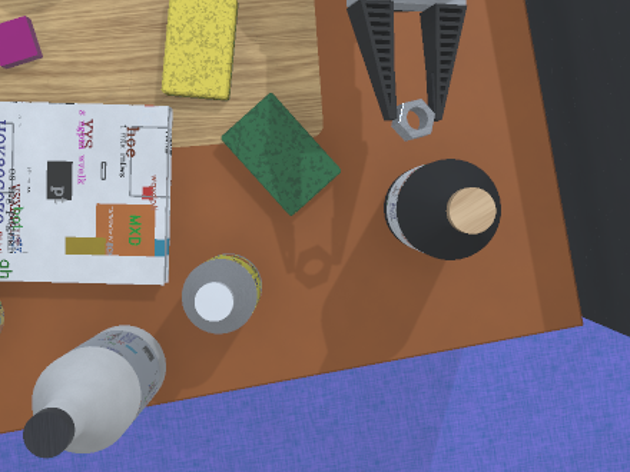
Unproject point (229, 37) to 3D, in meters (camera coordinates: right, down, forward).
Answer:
(-0.075, -0.175, 0.987)

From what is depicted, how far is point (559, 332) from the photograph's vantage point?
1916mm

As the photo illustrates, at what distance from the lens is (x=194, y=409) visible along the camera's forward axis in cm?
191.8

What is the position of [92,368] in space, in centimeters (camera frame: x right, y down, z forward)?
(-16.3, 9.7, 81.9)

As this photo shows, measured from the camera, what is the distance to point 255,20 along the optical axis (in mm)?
1014

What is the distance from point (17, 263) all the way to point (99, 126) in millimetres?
141

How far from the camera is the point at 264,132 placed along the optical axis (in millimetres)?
990

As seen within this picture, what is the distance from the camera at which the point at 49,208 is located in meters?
0.99

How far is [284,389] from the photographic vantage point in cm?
191.7

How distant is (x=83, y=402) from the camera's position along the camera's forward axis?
78.2 centimetres

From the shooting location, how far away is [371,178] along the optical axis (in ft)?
3.34

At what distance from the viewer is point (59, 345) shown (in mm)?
1022

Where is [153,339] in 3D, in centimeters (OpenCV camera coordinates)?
(-14.6, 9.4, 101.5)
